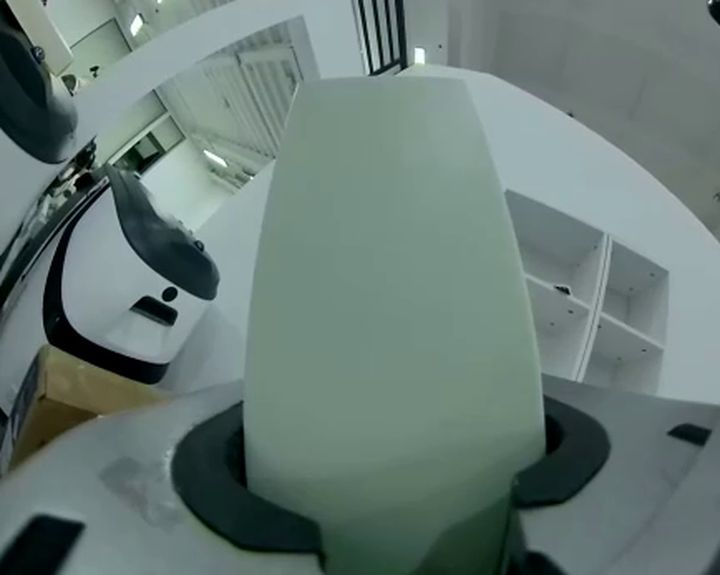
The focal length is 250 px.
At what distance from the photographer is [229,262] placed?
115.6cm

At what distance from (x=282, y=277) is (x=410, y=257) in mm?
42

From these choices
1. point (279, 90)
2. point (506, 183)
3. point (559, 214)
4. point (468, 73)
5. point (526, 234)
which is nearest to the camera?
point (559, 214)

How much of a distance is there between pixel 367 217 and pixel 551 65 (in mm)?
4700

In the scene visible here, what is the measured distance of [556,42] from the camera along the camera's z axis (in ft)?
5.97

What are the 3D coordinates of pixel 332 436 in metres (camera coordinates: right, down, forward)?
(-0.008, 0.043, 0.068)

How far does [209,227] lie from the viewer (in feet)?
4.29

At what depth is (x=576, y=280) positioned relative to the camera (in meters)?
0.74

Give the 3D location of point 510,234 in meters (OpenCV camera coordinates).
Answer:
(0.051, -0.017, 0.075)

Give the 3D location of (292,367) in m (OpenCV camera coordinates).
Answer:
(-0.020, 0.023, 0.073)

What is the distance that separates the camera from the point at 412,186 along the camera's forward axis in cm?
8.5

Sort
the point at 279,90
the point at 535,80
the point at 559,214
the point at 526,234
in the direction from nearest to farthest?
1. the point at 559,214
2. the point at 526,234
3. the point at 279,90
4. the point at 535,80

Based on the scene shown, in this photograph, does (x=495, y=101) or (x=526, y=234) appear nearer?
(x=526, y=234)

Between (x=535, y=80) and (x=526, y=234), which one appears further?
(x=535, y=80)

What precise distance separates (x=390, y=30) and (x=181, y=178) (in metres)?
5.04

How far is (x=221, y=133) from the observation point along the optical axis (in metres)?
3.44

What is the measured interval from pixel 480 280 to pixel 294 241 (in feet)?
0.20

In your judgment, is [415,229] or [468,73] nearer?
[415,229]

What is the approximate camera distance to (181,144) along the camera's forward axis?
438.1cm

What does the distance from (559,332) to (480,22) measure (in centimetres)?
413.4

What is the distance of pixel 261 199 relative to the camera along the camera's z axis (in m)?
1.31

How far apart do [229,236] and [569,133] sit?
220.6 centimetres

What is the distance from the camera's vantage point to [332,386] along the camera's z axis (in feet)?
0.23
